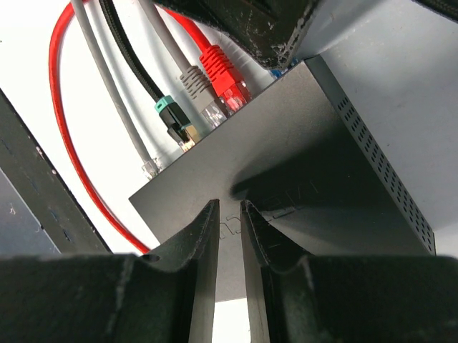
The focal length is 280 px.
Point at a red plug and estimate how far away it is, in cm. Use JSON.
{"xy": [227, 82], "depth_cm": 13.8}
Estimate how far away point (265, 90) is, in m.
0.120
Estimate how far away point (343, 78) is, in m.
0.126
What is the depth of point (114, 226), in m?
0.277
